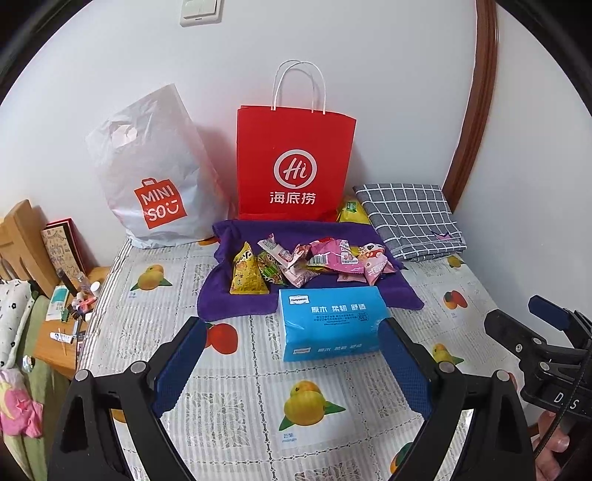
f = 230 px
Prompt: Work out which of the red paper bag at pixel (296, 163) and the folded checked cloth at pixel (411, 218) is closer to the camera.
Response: the red paper bag

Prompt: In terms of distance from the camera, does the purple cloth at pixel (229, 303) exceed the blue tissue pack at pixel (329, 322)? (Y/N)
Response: Y

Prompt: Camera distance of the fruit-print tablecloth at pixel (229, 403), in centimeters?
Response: 24 centimeters

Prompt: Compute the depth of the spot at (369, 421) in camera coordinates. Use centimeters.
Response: 23 centimeters

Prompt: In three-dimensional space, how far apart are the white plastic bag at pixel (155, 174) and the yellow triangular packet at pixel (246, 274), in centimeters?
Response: 24 centimeters

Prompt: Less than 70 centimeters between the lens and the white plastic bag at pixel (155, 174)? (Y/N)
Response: Y

